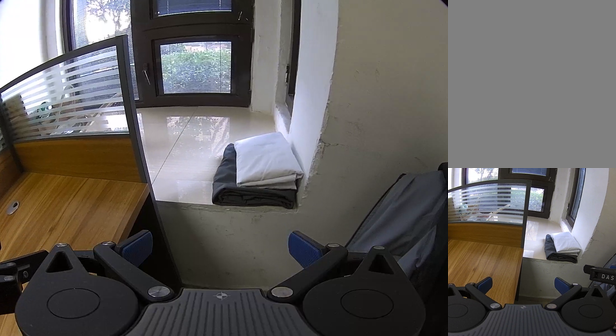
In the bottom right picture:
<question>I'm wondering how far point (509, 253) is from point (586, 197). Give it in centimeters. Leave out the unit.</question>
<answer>77.2</answer>
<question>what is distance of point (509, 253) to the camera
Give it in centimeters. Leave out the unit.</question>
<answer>42.6</answer>
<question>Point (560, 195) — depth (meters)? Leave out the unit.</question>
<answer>1.103</answer>
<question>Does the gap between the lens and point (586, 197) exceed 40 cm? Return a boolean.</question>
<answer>True</answer>
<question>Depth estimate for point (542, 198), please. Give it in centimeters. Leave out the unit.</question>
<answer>117.0</answer>
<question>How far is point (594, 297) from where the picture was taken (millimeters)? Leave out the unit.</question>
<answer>63</answer>
